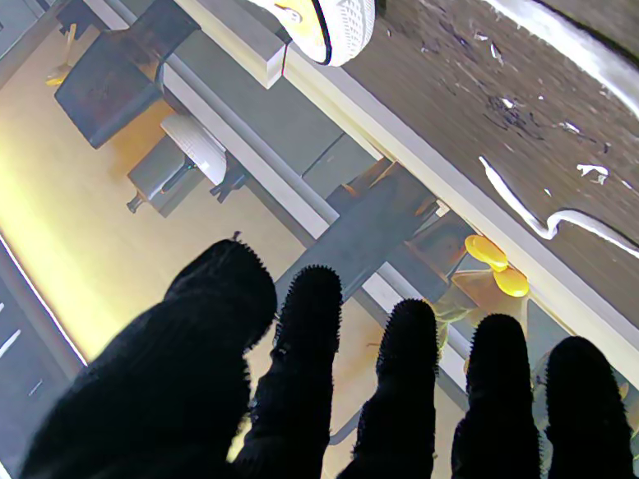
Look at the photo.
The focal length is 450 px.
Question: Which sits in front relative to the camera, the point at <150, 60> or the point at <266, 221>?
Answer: The point at <266, 221>

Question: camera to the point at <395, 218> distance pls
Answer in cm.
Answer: 50.7 centimetres

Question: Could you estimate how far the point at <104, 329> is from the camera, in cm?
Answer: 57.9 centimetres

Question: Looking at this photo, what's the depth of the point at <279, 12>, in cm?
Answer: 24.9 centimetres

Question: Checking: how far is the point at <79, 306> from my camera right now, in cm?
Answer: 59.5 centimetres

